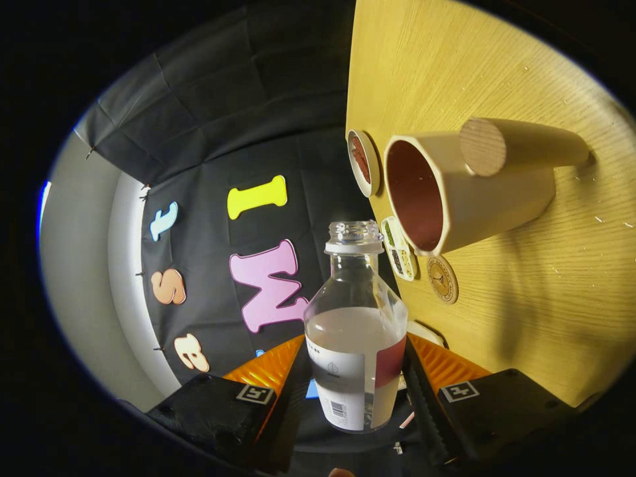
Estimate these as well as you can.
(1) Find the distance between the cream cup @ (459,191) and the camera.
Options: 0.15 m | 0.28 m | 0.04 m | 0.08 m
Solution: 0.08 m
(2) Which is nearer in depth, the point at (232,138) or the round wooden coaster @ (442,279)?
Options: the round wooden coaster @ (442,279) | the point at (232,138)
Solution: the round wooden coaster @ (442,279)
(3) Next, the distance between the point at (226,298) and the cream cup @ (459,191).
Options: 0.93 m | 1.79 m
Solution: 0.93 m
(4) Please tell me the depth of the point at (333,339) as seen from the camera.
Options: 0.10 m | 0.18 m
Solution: 0.10 m
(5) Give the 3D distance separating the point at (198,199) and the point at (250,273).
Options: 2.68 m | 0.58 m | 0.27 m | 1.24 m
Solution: 0.58 m
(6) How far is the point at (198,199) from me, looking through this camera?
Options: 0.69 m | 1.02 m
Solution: 1.02 m
